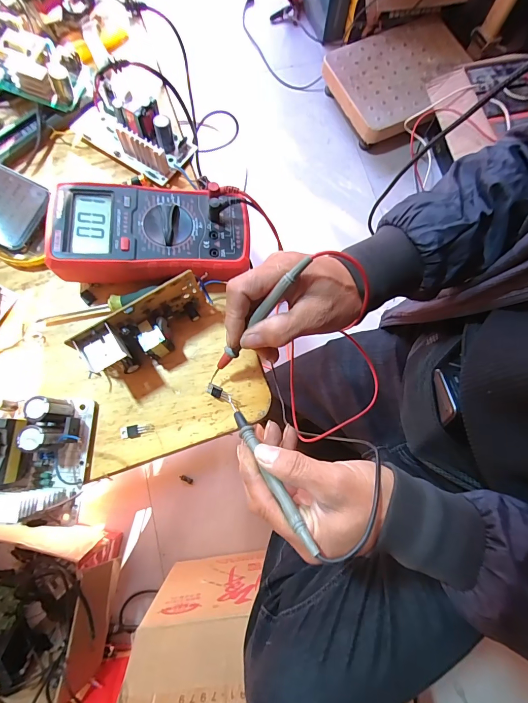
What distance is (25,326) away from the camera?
335mm

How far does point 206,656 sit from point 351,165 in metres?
1.20

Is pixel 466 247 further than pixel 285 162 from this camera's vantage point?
No

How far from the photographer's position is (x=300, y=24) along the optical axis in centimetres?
109.1

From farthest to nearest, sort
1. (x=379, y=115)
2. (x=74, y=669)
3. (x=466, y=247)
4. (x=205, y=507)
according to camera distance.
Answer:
(x=379, y=115), (x=205, y=507), (x=74, y=669), (x=466, y=247)

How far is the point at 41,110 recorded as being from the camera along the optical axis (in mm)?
368

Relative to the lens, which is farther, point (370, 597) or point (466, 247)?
point (370, 597)

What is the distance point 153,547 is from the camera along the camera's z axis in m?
0.80

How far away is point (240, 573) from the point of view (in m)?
0.66

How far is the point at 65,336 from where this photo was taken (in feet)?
1.11

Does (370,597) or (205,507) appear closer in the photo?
(370,597)

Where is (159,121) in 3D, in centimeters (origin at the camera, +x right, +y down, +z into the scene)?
(-10.8, -23.9, 35.4)

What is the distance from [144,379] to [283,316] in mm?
153

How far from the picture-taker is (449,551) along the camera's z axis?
0.24 metres

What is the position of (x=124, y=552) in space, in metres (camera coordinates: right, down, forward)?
(-0.321, 0.462, 0.785)

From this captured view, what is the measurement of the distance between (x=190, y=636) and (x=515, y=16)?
176.2 centimetres

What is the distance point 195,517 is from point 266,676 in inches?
19.19

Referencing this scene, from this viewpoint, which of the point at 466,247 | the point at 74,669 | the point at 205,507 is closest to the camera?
the point at 466,247

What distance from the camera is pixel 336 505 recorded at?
24.0 cm

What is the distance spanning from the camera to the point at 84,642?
59.5cm

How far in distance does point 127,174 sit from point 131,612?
2.888 feet

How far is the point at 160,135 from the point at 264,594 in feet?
1.88

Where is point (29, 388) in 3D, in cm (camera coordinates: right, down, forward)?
(-22.1, 3.5, 32.2)
